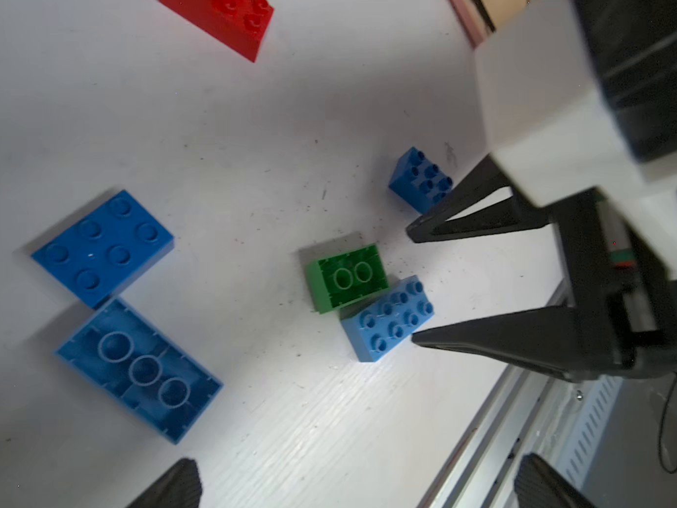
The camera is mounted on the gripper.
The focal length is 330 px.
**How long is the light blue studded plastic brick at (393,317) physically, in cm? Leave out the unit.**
6.5

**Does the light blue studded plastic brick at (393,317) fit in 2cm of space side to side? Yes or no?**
no

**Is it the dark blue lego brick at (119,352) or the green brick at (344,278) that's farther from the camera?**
green brick

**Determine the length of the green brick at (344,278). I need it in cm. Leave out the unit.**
5.3

